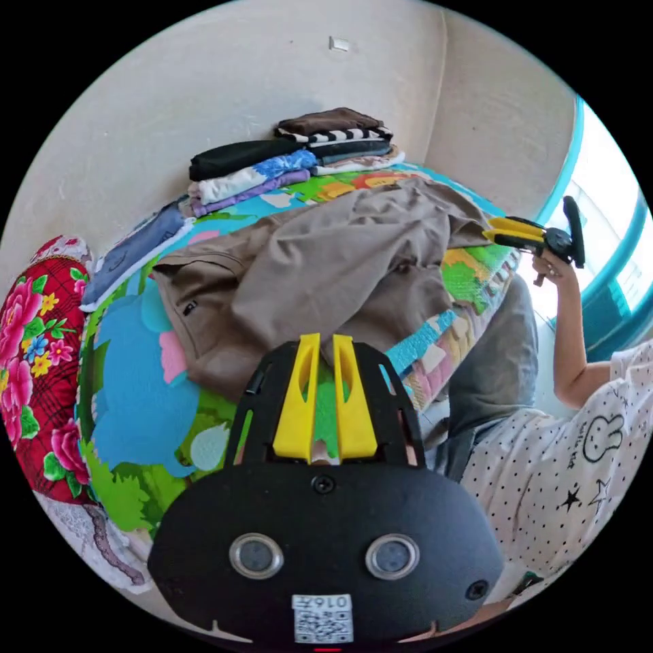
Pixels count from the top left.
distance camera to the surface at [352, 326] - 0.23 metres
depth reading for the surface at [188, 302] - 0.25 metres
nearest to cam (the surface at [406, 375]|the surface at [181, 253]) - the surface at [406, 375]
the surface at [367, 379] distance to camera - 0.09 metres
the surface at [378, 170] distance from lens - 0.56 metres
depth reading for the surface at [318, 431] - 0.18 metres
